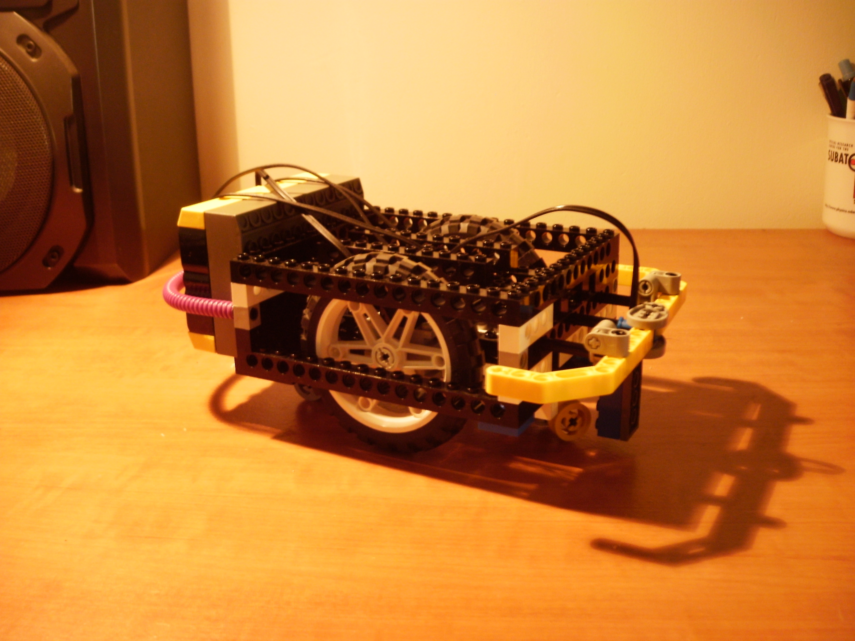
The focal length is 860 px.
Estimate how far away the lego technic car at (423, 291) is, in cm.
37.9
